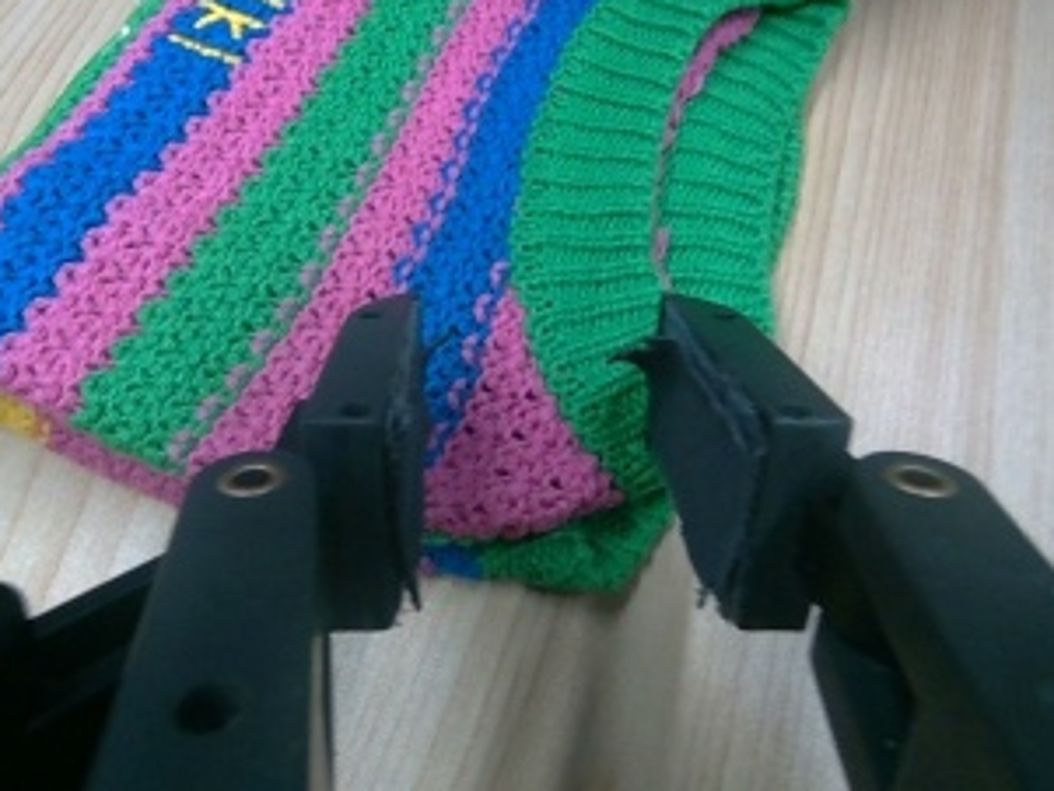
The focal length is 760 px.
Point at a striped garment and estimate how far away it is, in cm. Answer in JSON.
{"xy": [481, 131], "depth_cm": 13.1}
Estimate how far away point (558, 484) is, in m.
0.10
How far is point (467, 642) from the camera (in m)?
0.11
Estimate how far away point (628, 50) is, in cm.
14.0
